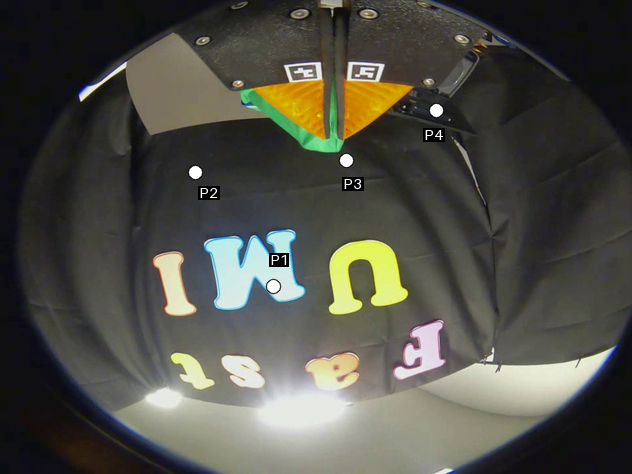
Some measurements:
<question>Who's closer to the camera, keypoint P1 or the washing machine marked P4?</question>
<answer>washing machine marked P4</answer>
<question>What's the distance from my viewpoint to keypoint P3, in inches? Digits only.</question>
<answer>34.4</answer>
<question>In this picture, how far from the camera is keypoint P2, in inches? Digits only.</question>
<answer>31.0</answer>
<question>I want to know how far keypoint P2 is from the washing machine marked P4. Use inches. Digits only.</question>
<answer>36.4</answer>
